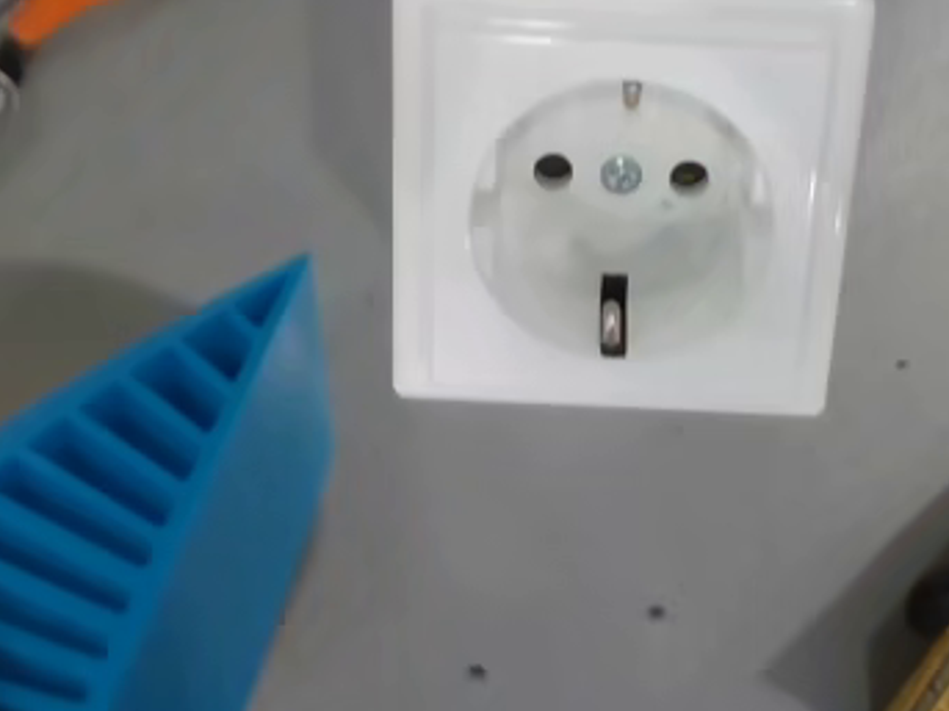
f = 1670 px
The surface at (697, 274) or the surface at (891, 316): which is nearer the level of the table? the surface at (891, 316)
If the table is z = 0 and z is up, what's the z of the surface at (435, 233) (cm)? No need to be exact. 5 centimeters
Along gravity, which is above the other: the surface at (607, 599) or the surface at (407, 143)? the surface at (407, 143)
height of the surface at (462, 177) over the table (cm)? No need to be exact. 5 centimeters
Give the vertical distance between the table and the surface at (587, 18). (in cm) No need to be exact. 5 centimeters
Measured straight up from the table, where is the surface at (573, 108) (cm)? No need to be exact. 4 centimeters
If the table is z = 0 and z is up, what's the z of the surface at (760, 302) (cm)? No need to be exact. 5 centimeters
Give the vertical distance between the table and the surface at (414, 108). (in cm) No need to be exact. 5 centimeters
